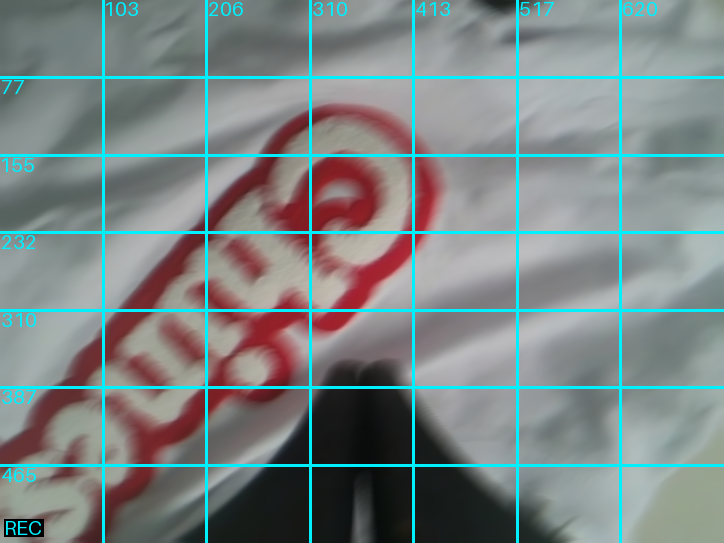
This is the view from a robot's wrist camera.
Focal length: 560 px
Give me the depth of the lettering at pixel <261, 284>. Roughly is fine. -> Looks like 247 mm.
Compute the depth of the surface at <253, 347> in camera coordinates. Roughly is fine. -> Roughly 247 mm from the viewpoint.
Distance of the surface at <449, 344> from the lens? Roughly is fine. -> 253 mm from the camera.
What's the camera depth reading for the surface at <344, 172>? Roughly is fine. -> The camera is 255 mm from the surface at <344, 172>.
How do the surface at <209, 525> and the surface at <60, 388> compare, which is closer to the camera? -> Looks like the surface at <209, 525>.
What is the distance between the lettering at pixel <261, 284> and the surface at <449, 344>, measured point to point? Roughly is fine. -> Straight line: 89 mm.
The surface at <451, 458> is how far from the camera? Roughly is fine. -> Maybe 80 mm.
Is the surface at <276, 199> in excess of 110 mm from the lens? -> yes
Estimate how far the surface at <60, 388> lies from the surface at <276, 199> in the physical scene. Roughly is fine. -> They're about 130 mm apart.
